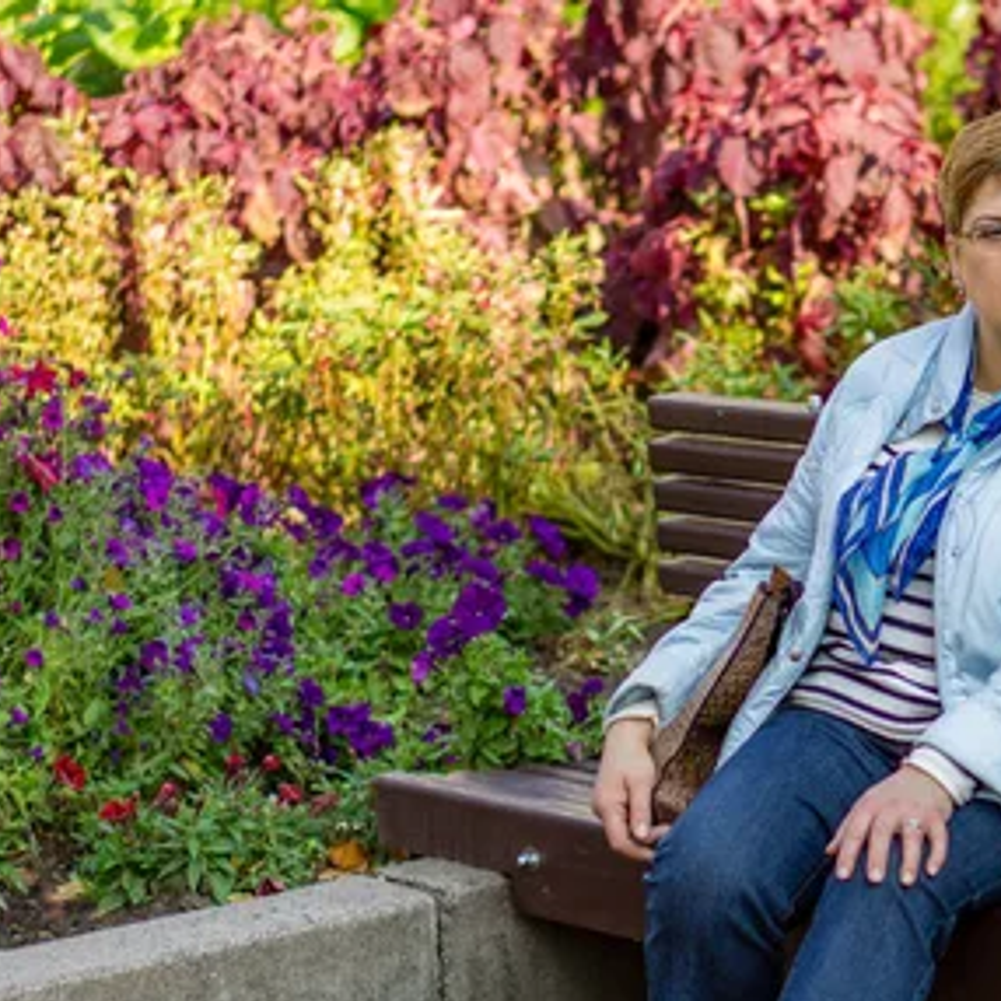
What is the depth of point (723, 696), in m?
4.227
